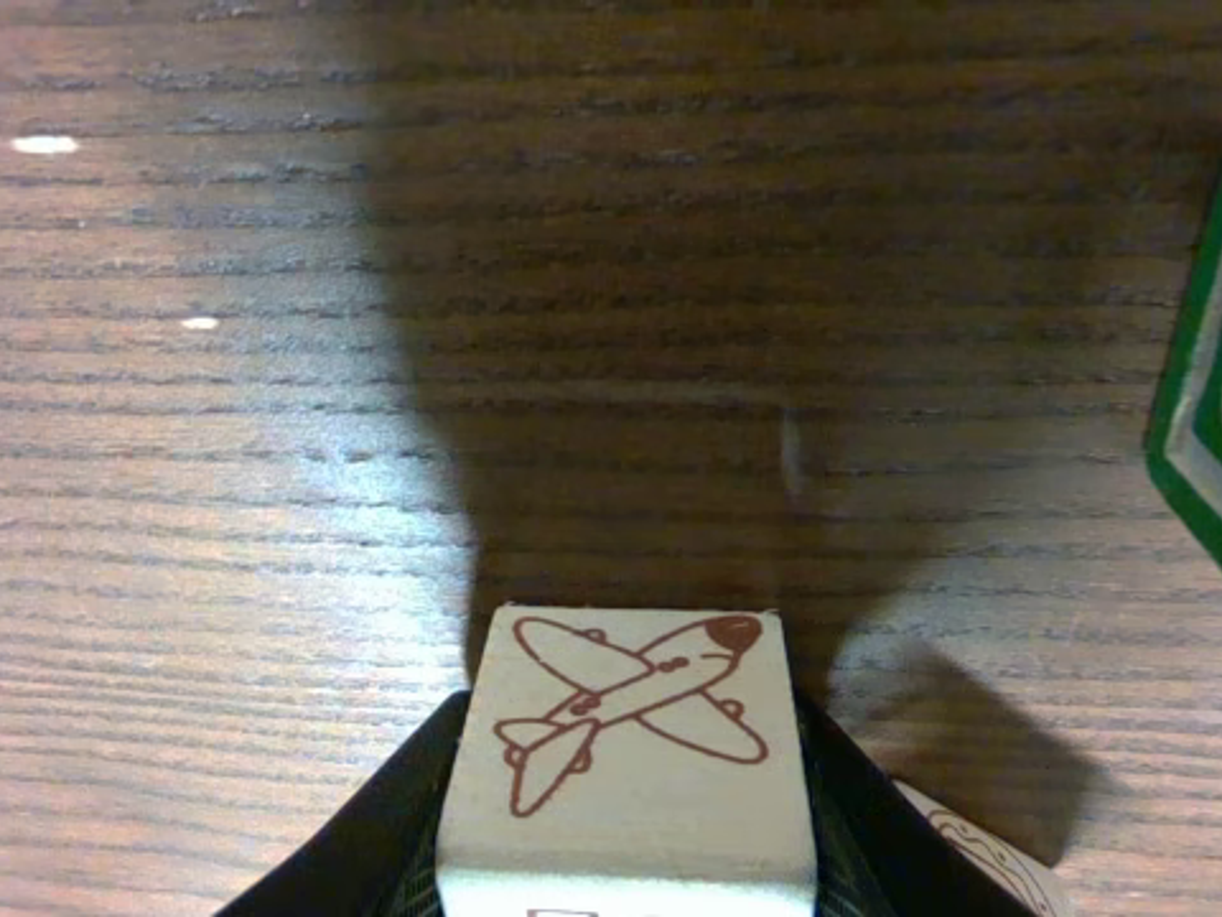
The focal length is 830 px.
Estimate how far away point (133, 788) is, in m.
0.113
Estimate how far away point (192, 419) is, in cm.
7.9
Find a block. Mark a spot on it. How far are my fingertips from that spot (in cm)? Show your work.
Where the fingertips would meet: at (612, 758), depth ≈ 9.5 cm
Block: at (625, 813), depth ≈ 6.8 cm
Ahead = object depth - fingertip depth = 6.8 - 9.5 = -2.7 cm
Right of the fingertips ≈ 0.1 cm
Down from the fingertips ≈ -0.5 cm
Straight-line distance = √(ahead² + right² + down²) = √((-2.7)² + 0.1² + (-0.5)²) = 2.7 cm
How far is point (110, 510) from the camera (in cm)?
8.6
